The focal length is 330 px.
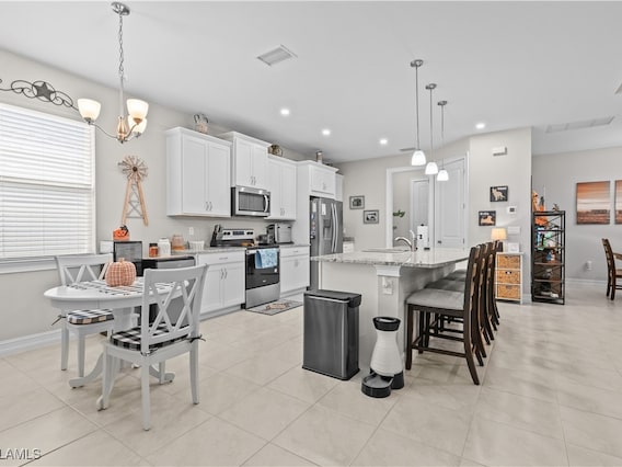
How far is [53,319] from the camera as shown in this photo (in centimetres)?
331

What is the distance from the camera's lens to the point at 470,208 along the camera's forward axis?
18.2 ft

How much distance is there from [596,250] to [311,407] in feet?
24.0

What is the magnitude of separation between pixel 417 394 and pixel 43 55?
4.27 meters

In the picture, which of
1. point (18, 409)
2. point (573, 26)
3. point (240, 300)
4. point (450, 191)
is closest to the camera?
point (18, 409)

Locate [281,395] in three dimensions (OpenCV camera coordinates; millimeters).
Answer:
(-198, 1100, 2243)

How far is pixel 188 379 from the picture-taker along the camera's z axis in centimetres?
247

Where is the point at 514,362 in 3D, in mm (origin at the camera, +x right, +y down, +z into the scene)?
(1728, 1095, 2778)

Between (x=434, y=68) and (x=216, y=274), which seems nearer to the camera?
(x=434, y=68)

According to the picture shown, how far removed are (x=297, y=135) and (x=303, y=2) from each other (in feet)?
10.7

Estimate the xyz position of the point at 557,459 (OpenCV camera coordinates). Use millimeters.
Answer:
(1207, 1106, 1594)

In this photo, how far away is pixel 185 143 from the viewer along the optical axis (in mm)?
4201

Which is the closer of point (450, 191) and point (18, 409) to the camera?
point (18, 409)

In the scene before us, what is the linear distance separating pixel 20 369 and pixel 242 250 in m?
2.58

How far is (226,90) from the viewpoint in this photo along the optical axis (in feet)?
12.5

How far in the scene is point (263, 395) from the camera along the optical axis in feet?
7.36

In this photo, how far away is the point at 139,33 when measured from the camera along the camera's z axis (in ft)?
8.90

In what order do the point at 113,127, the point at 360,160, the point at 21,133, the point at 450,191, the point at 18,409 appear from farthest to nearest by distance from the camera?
1. the point at 360,160
2. the point at 450,191
3. the point at 113,127
4. the point at 21,133
5. the point at 18,409

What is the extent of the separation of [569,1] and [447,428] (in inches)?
117

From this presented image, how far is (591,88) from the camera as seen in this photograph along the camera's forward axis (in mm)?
3722

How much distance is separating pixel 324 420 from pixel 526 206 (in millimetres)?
4786

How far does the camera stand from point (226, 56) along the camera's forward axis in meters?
3.06

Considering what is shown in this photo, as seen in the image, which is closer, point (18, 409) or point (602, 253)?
point (18, 409)
